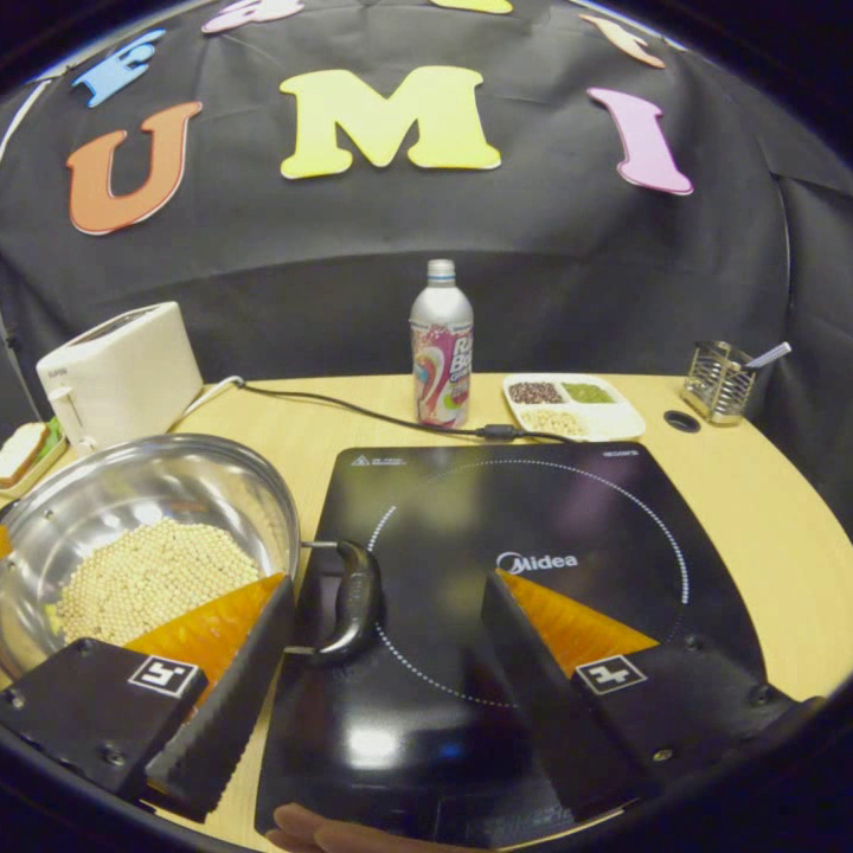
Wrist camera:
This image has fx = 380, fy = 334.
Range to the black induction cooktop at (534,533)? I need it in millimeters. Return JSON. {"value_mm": 217}
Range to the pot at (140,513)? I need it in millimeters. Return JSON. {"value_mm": 272}
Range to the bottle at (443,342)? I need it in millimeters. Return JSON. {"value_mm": 352}
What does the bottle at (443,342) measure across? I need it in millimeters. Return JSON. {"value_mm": 60}
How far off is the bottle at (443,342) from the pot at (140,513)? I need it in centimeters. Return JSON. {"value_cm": 33.1}
